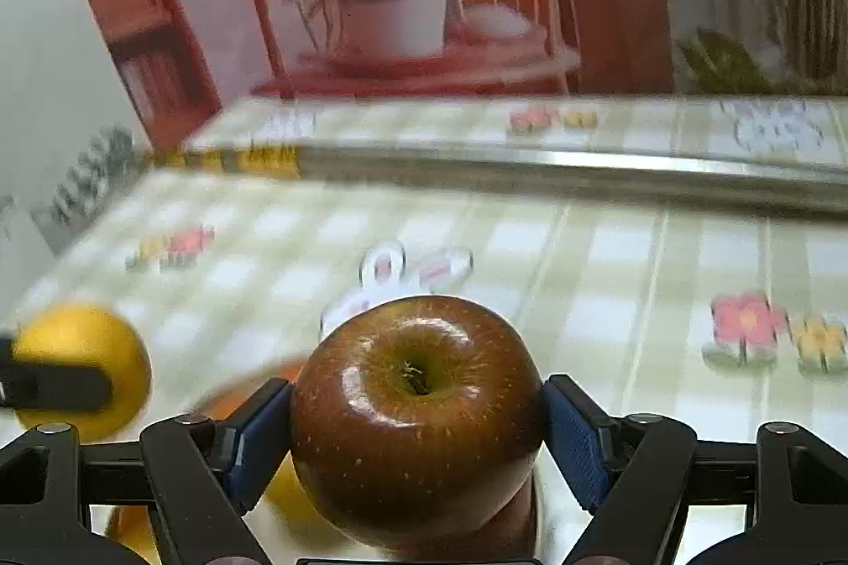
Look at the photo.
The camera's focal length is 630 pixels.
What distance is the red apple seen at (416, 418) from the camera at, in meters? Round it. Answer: Around 0.11 meters.
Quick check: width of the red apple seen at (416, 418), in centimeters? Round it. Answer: Around 5 centimeters.
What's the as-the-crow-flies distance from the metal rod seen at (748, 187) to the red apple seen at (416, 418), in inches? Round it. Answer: Around 12 inches.
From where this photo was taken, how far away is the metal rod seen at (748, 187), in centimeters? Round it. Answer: Around 34 centimeters.
